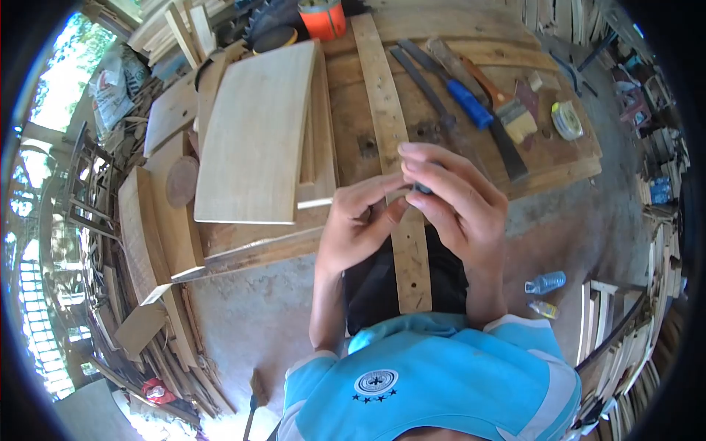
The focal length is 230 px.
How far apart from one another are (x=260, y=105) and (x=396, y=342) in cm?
38.5

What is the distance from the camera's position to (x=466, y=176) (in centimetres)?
12.9

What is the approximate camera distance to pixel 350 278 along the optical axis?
461 millimetres

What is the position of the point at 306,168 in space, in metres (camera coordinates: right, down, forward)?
(-0.051, -0.065, 0.252)

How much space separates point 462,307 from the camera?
1.036ft

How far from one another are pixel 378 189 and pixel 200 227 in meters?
0.311

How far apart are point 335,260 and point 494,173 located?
0.244 m

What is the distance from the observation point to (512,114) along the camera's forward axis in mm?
250

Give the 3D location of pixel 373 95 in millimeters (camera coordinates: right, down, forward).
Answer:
(32, -182, 281)

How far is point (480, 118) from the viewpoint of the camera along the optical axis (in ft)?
0.802

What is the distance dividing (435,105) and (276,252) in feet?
1.041

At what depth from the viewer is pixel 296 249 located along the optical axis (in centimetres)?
32.0

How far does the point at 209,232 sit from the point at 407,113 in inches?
14.26

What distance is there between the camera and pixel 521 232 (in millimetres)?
923

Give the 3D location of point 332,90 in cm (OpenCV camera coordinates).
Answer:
(-2.8, -20.7, 30.5)

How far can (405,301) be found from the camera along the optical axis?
261mm

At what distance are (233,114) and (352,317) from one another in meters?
0.378

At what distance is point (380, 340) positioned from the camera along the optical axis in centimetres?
32.7
